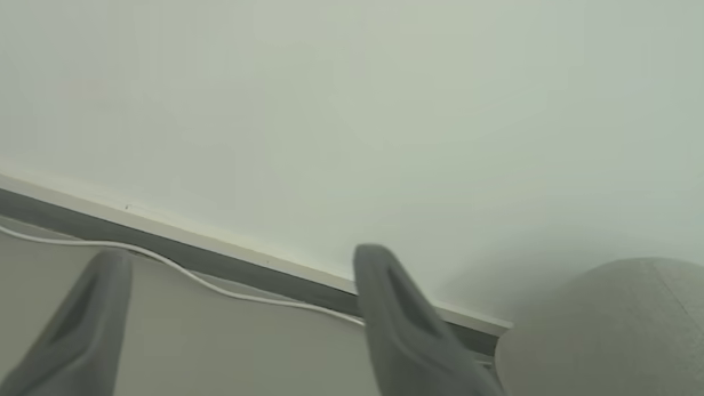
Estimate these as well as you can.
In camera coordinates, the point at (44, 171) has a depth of 68.2 cm.
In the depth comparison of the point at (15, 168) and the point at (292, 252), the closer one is the point at (15, 168).
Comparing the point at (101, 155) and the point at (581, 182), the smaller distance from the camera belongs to the point at (101, 155).
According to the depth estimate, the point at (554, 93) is 70.6 cm from the camera.
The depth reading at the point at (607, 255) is 88.2 cm.
